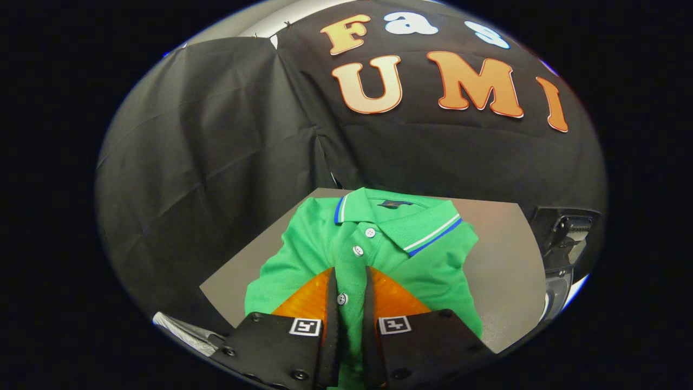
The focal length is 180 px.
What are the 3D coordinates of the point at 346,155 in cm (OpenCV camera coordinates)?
(-2.5, -29.5, 95.3)

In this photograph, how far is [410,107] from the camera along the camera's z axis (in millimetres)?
619

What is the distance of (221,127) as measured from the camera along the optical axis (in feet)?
1.761

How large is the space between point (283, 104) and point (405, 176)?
77.3 centimetres

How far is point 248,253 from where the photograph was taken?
0.828ft

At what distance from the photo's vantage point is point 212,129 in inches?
19.91

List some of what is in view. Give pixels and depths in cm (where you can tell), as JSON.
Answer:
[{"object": "green polo shirt", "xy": [325, 244]}, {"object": "collar", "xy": [427, 230]}, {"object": "creased black cloth wall", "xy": [206, 151], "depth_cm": 50.7}, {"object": "grey tabletop", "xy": [503, 271]}]

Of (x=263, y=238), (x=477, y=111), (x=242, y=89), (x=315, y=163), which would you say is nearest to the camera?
(x=263, y=238)

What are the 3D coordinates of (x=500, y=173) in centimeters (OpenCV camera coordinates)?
(64.7, -14.5, 55.7)

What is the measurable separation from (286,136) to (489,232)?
0.927 meters

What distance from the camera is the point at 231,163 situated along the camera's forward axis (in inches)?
24.37

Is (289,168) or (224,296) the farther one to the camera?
(289,168)

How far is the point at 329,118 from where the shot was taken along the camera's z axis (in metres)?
0.847

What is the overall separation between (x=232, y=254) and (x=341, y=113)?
0.945 m

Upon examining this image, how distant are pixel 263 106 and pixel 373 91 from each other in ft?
1.748

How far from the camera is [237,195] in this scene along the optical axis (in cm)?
66.2

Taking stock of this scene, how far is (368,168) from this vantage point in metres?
0.920

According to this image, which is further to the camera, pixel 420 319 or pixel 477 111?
pixel 477 111
